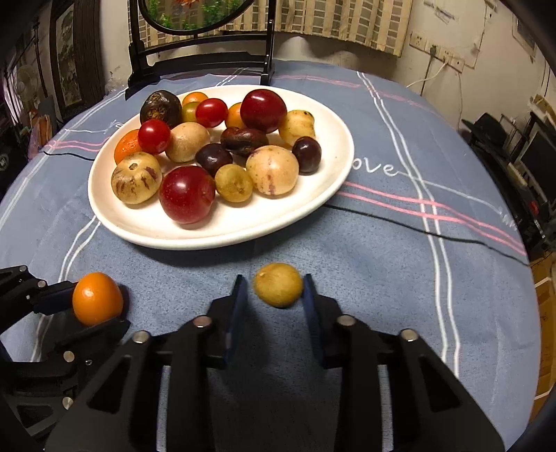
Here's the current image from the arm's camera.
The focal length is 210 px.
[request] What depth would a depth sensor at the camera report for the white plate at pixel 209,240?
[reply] Roughly 10.5 cm.
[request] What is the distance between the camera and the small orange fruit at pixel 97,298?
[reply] Around 8.5 cm.
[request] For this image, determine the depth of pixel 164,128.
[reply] Roughly 14.5 cm.
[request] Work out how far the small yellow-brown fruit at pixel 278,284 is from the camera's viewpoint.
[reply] Looks like 10.8 cm.
